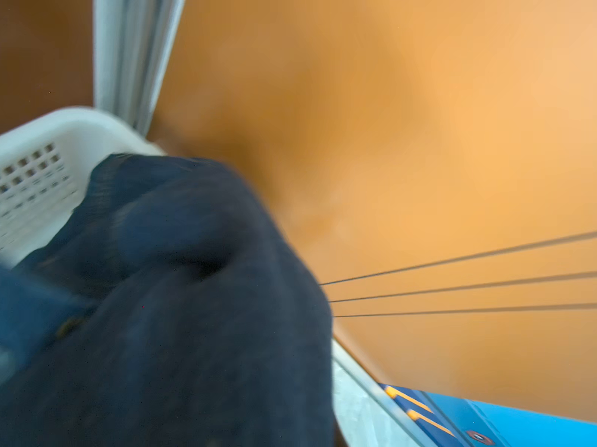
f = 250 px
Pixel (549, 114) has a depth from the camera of 14.5 cm.
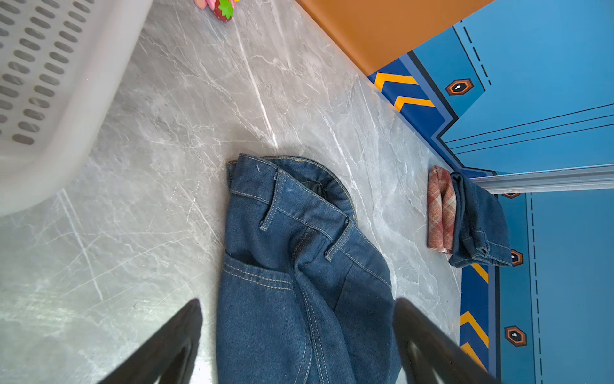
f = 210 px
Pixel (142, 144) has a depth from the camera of 20.7 cm.
